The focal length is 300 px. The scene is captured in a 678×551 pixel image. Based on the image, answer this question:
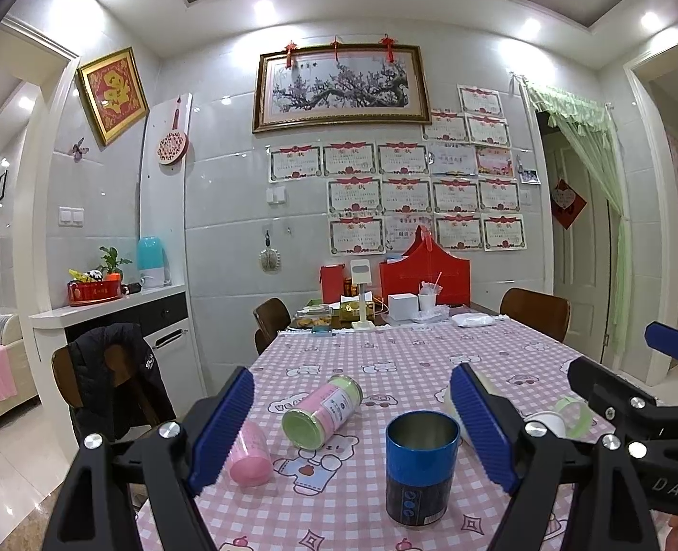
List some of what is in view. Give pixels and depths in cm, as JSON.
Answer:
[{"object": "pink cup", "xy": [249, 454], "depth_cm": 27.8}, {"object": "blue metal cup", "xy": [421, 468], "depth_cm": 19.6}, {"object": "pink checked table", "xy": [396, 354], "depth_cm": 73.1}]

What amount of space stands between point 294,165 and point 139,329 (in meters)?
1.09

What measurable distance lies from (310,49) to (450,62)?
0.85 m

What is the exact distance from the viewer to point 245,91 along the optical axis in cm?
145.5

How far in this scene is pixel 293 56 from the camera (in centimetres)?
141.2

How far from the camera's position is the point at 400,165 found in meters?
1.46

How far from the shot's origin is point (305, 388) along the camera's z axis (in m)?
0.56

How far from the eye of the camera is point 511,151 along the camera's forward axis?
1.42m

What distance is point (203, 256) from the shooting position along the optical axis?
5.038 ft

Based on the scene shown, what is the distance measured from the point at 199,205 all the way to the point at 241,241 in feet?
1.12

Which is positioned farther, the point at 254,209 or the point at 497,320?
the point at 254,209

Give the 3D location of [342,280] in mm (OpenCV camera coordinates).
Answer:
(15, 22, 1347)

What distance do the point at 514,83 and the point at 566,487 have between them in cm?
210.9

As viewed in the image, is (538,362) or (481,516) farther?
(538,362)

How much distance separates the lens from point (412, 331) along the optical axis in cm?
92.5

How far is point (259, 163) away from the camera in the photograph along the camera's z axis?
1487 millimetres

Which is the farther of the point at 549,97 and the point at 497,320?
the point at 549,97

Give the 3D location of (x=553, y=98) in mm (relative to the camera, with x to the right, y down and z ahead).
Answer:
(1444, -1246, 1346)
